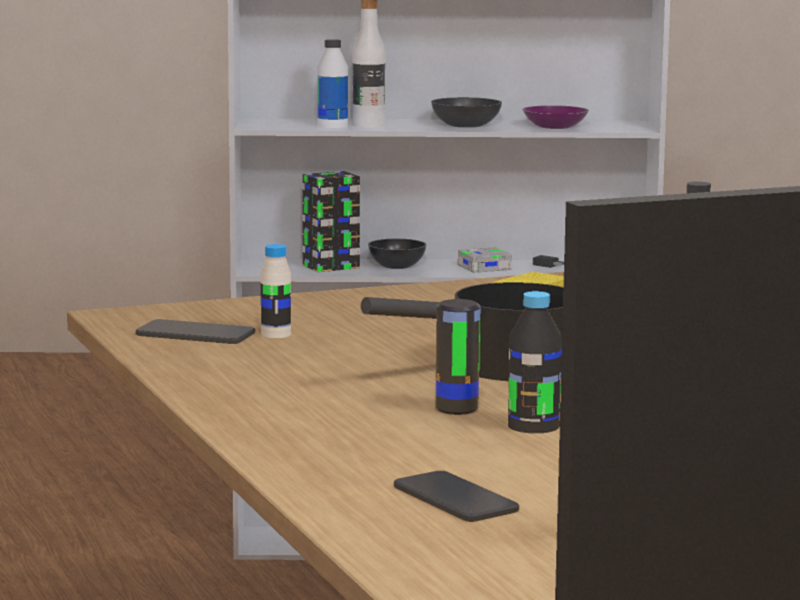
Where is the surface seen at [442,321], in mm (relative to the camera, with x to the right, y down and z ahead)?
(51, 26, 2444)

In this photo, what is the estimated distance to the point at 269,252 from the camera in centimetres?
281.4

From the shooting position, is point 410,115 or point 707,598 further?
point 410,115

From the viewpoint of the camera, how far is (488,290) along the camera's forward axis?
108.21 inches

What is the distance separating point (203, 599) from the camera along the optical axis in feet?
11.971

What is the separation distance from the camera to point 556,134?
367.7 cm

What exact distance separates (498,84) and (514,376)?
1.514 metres

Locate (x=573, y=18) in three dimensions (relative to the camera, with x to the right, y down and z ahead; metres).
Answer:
(0.324, -0.526, 3.792)

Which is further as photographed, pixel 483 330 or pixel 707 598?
pixel 483 330

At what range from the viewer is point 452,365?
96.38 inches

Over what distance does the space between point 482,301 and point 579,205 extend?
52.73 inches

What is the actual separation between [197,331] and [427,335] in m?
0.322

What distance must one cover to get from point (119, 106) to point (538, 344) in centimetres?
304.7

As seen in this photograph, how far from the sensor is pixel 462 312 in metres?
2.433

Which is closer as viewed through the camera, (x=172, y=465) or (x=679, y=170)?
(x=172, y=465)

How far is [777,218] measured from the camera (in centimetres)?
147.0

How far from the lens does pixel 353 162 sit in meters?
3.848

